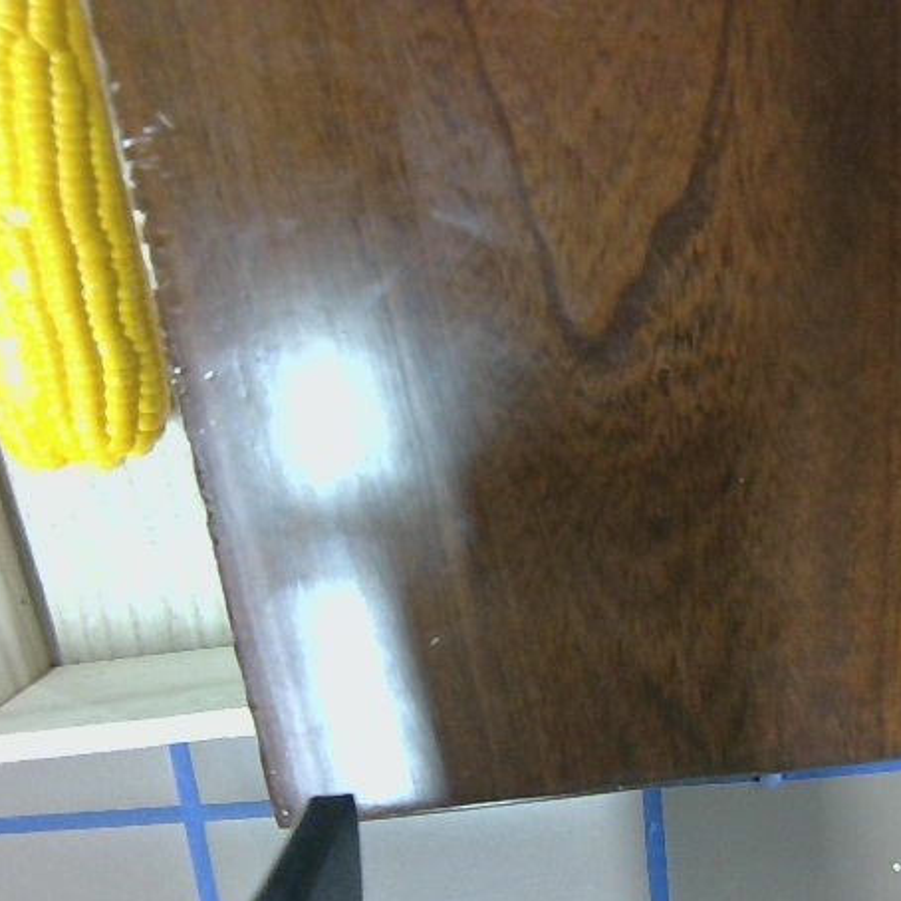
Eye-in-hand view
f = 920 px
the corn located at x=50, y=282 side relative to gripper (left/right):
Left.
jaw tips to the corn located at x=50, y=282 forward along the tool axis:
10.4cm.
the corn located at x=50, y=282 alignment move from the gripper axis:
Left by 15.4cm and up by 10.1cm.
